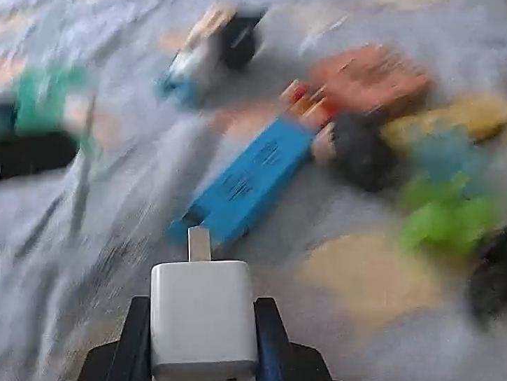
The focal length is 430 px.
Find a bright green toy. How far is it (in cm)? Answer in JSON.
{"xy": [445, 216], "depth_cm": 14.5}
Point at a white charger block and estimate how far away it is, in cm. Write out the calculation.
Position in the image: (204, 321)
Edges: (150, 309), (253, 304)
Apparent size = sqrt((253 - 150)^2 + (309 - 304)^2) = 103 px
Actual size: about 2.6 cm
Distance from the camera = focal length * actual size / apparent size = 430 * 2.6 / 103 = 10.9 cm
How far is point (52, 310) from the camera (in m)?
0.152
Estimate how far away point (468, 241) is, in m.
0.139
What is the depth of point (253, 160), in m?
0.179
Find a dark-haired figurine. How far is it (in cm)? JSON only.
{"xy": [218, 51], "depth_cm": 21.5}
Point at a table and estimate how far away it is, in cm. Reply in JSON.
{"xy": [438, 369], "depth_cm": 12.6}
